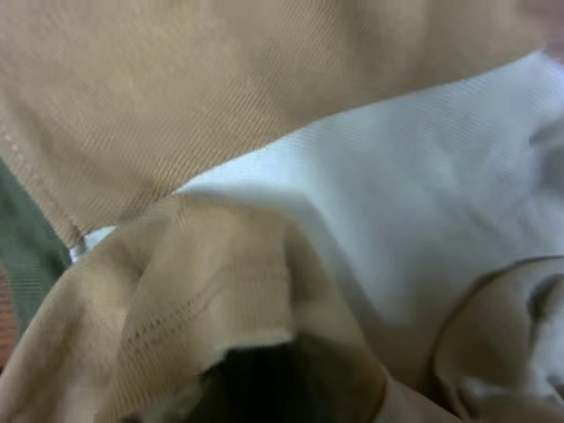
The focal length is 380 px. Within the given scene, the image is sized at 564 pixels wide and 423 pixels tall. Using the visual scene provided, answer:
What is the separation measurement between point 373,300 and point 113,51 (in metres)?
0.095

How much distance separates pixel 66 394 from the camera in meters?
0.088

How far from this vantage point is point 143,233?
0.090 meters

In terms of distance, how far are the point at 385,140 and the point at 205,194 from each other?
4.9cm

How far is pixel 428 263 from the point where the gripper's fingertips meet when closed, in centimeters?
5.5

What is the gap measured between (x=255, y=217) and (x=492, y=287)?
0.080 m

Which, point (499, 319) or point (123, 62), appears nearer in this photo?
point (123, 62)

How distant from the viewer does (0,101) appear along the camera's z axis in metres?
0.078

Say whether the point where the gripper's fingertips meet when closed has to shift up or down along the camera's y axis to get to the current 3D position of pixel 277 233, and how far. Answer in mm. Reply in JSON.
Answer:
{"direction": "up", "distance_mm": 29}

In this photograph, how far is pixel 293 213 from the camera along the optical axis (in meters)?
0.101

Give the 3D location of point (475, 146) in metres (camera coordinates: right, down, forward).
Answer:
(0.053, -0.018, 0.106)

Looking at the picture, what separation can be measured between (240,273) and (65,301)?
4.3 centimetres

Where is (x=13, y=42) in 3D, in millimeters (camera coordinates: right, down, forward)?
(-57, -36, 78)

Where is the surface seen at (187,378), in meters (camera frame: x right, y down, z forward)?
(-0.018, 0.031, 0.071)

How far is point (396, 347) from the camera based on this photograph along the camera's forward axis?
0.120m

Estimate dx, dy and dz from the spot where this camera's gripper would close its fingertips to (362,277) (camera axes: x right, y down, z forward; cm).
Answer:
(2.8, -1.5, 1.7)

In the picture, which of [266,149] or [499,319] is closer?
[266,149]

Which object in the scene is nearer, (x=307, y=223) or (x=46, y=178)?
(x=46, y=178)

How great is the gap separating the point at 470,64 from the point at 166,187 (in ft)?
0.270

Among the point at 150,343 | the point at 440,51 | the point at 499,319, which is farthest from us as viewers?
the point at 499,319

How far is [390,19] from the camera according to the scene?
3.55 inches

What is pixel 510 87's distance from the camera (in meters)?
0.102

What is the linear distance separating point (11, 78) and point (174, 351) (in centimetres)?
6.7

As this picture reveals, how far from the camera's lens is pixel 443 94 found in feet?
0.326

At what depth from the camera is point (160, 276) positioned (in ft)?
0.272

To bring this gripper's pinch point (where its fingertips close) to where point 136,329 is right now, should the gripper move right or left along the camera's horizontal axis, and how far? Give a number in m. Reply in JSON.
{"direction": "left", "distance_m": 0.025}

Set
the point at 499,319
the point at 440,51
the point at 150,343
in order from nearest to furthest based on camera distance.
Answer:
1. the point at 150,343
2. the point at 440,51
3. the point at 499,319
